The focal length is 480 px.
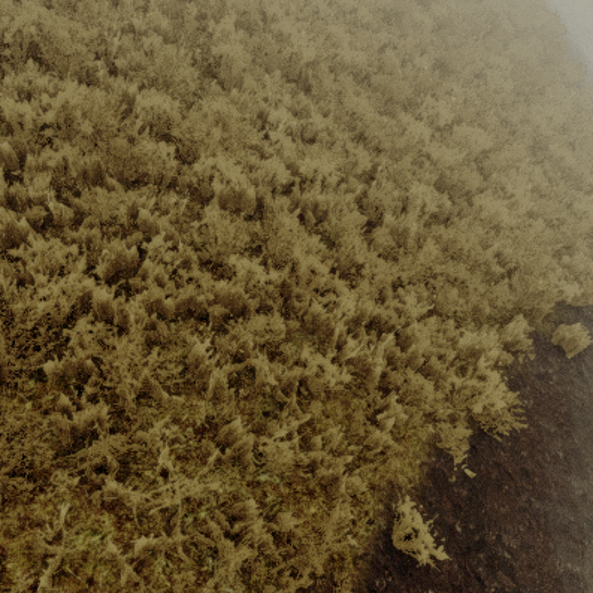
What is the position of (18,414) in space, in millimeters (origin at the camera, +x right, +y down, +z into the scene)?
(-2003, 866, 3654)

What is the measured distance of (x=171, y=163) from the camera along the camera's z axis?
5.58 metres

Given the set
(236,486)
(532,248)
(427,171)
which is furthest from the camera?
(427,171)

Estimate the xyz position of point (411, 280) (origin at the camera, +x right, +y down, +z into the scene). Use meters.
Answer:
(1.52, -0.21, 6.16)

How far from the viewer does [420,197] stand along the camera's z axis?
6.58 meters

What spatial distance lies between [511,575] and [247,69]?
23.6 feet

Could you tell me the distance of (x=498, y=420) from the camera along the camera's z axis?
4948mm

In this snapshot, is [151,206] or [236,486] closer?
[236,486]

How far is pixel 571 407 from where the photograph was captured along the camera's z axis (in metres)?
5.93

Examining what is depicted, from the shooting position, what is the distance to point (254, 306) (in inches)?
188

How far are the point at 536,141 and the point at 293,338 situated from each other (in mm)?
8526

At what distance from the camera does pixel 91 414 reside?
143 inches

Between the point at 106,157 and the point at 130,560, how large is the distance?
151 inches

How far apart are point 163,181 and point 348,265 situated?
7.69 ft

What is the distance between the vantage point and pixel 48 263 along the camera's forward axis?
14.1ft

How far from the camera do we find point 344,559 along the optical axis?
3.88m

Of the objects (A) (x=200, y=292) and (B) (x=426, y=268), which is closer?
(A) (x=200, y=292)

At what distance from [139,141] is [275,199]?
5.43 ft

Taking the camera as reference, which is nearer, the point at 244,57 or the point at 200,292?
the point at 200,292

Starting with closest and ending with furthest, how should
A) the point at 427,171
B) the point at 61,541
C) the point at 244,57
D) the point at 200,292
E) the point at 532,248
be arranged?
the point at 61,541, the point at 200,292, the point at 532,248, the point at 427,171, the point at 244,57

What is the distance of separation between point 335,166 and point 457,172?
272 cm

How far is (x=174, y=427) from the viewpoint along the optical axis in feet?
12.5

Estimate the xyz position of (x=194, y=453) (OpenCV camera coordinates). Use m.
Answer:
(-0.83, 1.31, 4.03)
